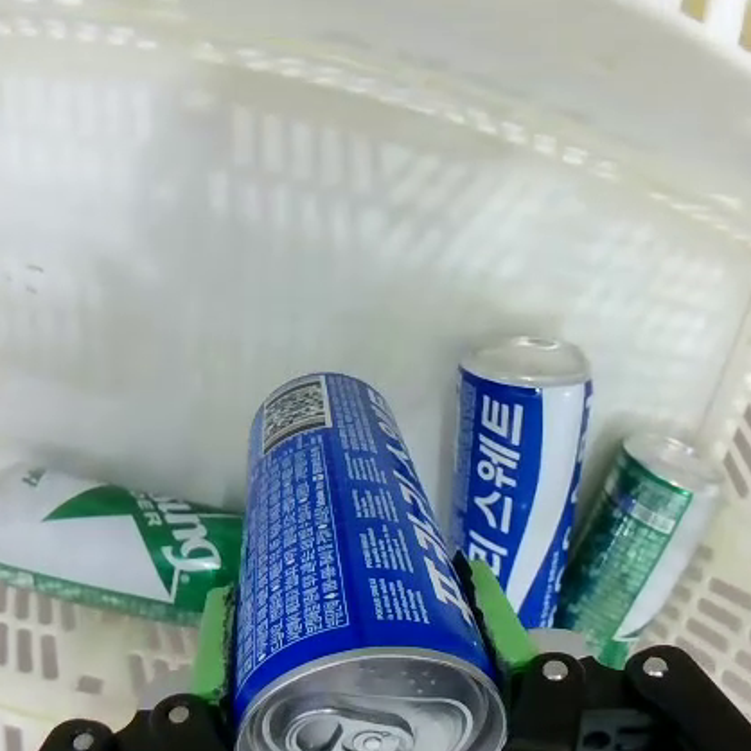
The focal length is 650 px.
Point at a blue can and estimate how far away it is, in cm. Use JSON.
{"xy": [356, 570], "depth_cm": 12.3}
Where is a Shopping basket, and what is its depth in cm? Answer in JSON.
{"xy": [110, 227], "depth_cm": 23.5}
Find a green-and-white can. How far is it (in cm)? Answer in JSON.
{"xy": [103, 545], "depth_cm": 24.3}
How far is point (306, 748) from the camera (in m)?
0.111
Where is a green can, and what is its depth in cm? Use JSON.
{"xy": [633, 534], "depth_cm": 25.5}
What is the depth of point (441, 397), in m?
0.271
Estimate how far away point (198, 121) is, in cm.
22.1
